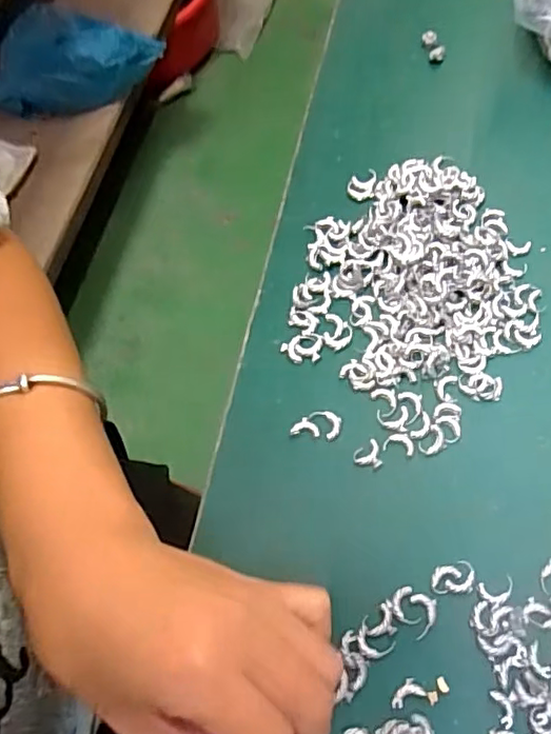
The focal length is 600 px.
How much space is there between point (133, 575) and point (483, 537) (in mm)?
146

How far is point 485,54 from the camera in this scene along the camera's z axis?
377mm

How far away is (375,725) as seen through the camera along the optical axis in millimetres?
232

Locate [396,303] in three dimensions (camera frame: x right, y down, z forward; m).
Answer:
(0.066, -0.032, 0.310)

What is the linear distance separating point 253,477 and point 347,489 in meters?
0.044

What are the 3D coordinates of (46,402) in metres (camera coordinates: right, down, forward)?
(-0.097, 0.017, 0.295)

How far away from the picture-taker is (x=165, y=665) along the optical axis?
0.643ft

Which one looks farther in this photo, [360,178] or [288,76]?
[288,76]

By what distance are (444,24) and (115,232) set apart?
102.1 cm

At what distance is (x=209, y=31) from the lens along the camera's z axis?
4.658ft

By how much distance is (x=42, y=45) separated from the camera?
110.6 cm

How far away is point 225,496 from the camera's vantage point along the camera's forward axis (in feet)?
0.924

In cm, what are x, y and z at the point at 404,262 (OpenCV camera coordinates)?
(7.1, -5.4, 31.2)

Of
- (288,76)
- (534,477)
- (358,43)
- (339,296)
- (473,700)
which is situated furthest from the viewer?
(288,76)

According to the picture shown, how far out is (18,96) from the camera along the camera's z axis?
1210 millimetres

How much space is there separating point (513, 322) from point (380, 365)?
0.073 meters

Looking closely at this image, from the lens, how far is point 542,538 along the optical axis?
9.80 inches

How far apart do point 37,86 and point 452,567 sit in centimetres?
118.5

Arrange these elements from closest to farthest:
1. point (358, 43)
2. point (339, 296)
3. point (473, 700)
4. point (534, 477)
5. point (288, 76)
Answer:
1. point (473, 700)
2. point (534, 477)
3. point (339, 296)
4. point (358, 43)
5. point (288, 76)

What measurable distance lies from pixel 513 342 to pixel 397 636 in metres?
0.152

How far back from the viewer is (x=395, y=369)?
29.5cm
